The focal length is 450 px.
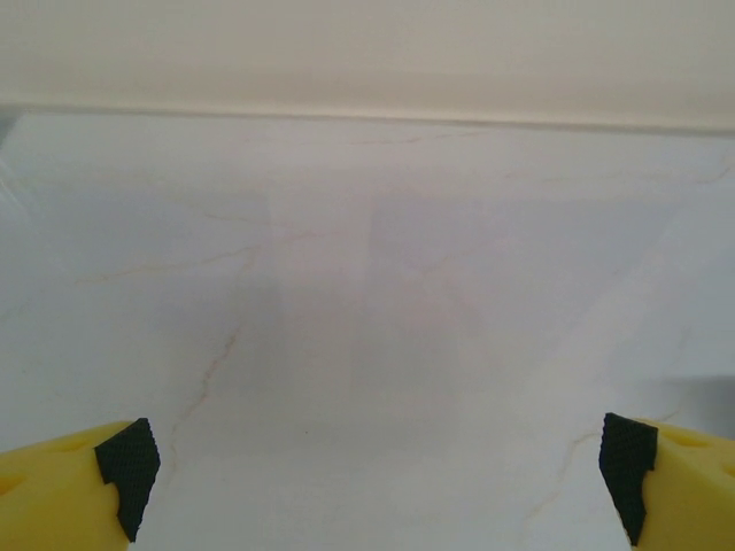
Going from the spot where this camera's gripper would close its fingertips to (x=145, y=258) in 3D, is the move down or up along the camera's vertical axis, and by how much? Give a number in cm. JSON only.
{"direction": "up", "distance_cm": 4.6}

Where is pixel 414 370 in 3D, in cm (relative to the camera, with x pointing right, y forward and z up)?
(2.8, 27.4, -5.8)

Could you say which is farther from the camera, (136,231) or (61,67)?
(61,67)

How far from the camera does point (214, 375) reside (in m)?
0.26

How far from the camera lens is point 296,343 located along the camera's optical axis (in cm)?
27.9

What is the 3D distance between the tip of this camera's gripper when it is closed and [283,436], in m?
0.17

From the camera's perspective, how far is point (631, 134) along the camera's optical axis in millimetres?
444

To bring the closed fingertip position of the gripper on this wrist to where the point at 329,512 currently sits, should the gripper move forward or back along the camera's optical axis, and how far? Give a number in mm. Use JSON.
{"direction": "forward", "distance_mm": 131}

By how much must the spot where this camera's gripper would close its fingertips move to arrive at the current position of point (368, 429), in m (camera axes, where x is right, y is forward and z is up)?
(-0.002, 0.157, -0.051)

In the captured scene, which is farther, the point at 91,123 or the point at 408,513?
the point at 91,123

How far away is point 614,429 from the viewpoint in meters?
0.09

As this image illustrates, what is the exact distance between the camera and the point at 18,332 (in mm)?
268

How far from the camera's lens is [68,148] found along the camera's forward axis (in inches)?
14.49

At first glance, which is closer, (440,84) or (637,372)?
(637,372)

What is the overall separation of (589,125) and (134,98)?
1.448 ft

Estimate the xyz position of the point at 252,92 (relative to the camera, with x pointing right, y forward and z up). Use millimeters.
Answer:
(-108, 418, 170)

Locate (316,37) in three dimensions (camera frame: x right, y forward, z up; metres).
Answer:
(-0.044, 0.384, 0.203)

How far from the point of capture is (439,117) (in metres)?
0.44

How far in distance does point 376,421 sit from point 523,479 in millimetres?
84

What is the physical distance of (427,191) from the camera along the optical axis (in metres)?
0.37

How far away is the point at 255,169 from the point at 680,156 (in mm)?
398

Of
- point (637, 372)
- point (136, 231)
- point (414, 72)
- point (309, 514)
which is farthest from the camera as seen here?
point (414, 72)

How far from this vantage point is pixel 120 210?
331 mm

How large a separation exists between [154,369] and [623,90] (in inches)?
18.94

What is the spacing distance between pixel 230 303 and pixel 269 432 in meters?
0.09

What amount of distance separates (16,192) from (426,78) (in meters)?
0.35

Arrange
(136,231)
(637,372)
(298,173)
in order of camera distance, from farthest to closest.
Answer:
(298,173) > (136,231) > (637,372)
